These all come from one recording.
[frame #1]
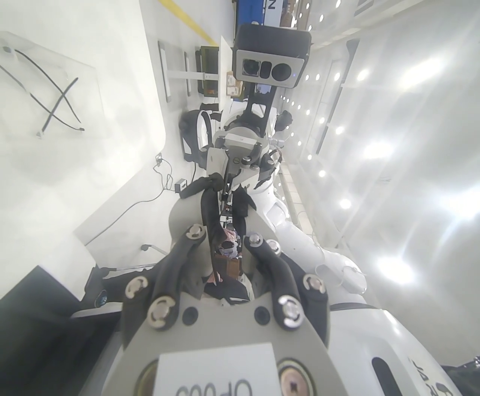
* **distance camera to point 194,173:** 2.88 m
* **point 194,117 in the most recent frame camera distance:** 2.11 m
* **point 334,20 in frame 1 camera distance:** 4.70 m
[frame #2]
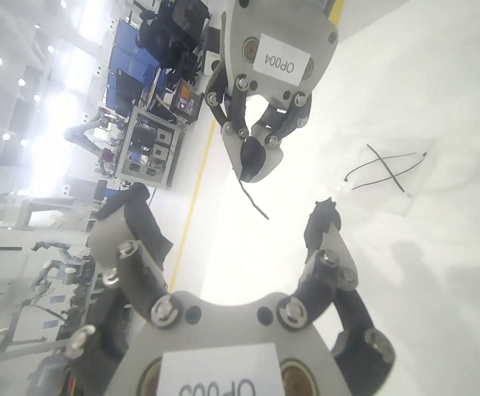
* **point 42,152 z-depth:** 4.03 m
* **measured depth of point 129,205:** 0.09 m
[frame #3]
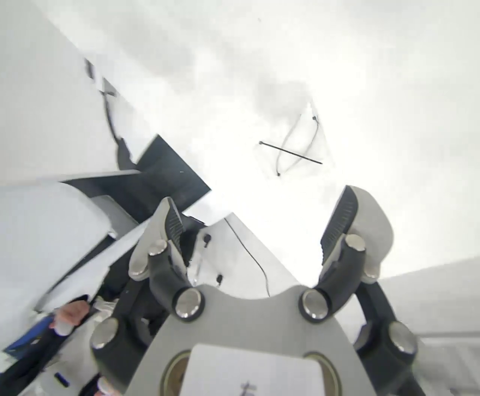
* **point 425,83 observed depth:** 0.18 m
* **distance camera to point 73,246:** 0.29 m
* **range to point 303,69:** 0.21 m
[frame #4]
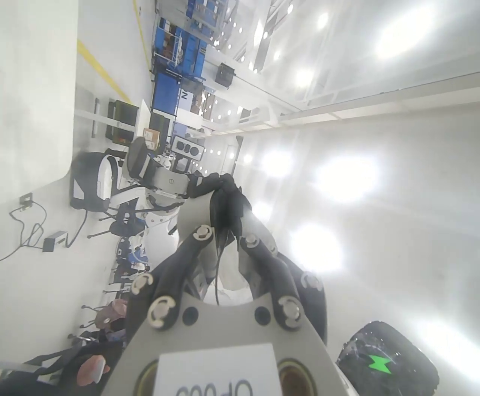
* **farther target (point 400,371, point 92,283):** Point 92,283
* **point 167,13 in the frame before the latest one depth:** 0.22 m
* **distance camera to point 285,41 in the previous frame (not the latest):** 0.20 m
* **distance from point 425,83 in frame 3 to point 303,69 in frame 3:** 0.13 m
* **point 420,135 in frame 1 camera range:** 3.14 m
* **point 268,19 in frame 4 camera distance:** 5.06 m
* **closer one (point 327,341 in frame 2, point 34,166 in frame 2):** Point 327,341 in frame 2
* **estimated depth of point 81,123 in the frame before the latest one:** 1.24 m
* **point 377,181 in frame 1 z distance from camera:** 3.77 m
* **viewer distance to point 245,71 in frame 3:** 0.22 m
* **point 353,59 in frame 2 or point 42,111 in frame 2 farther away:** Point 42,111 in frame 2
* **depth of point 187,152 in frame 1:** 2.33 m
